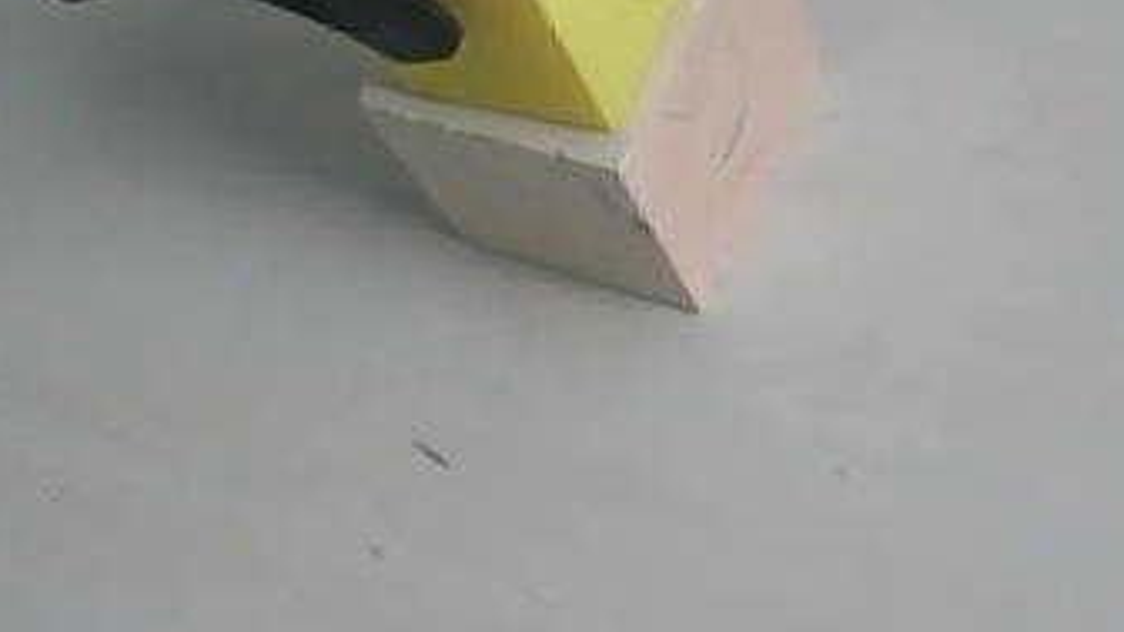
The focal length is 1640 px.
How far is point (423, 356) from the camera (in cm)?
48.5
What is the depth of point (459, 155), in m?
0.425
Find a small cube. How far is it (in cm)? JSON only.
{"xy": [647, 205], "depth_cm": 40.2}
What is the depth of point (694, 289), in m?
0.442
